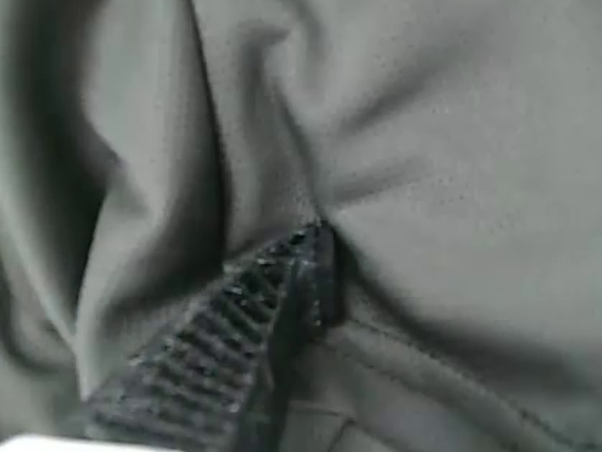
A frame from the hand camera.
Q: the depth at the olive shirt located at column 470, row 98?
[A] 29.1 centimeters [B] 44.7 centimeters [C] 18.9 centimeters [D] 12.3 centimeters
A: D
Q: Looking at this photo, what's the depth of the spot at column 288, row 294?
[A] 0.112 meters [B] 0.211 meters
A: A
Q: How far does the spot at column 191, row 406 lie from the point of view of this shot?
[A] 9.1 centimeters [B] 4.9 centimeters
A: A
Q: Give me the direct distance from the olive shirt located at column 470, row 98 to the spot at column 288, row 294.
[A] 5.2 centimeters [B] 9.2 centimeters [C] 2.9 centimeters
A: A
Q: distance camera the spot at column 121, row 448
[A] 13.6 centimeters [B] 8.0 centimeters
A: B
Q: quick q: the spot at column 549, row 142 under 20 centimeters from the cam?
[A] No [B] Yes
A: B
